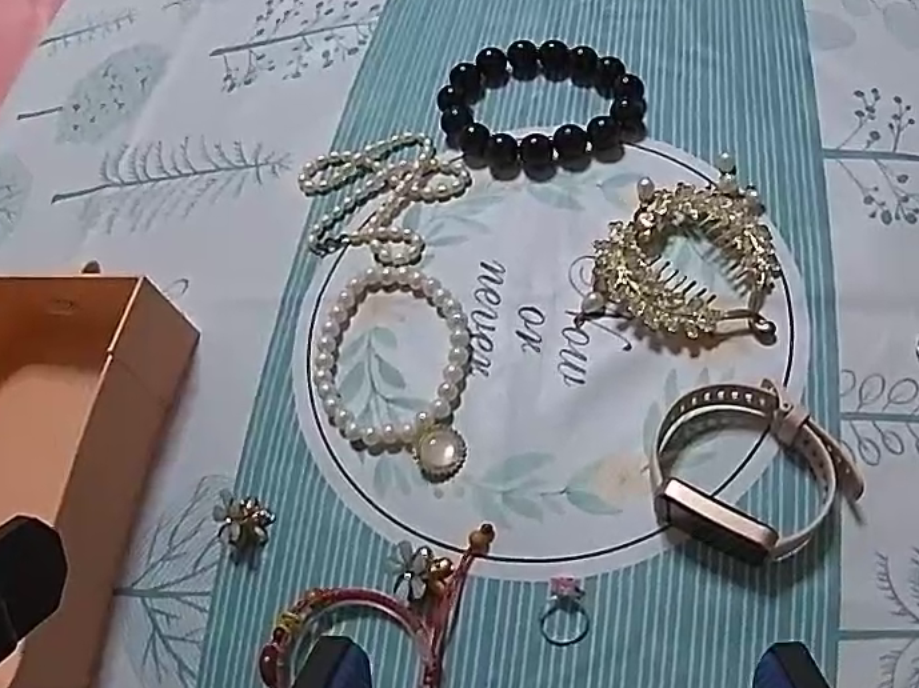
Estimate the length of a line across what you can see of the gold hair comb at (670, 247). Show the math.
Physical span ≈ 7.2 cm
Opposite edges: (602, 238), (779, 262)
Apparent span = sqrt((779 - 602)^2 + (262 - 238)^2) = 179 px
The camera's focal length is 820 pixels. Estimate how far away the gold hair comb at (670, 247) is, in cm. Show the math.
Distance = focal length * physical span / apparent span = 820 * 7.2 / 179 = 33.0 cm
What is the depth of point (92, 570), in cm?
28.8
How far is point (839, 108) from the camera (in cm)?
34.4
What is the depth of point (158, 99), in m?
0.41
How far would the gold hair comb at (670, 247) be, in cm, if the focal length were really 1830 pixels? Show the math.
Distance = focal length * physical span / apparent span = 1830 * 7.2 / 179 = 73.6 cm
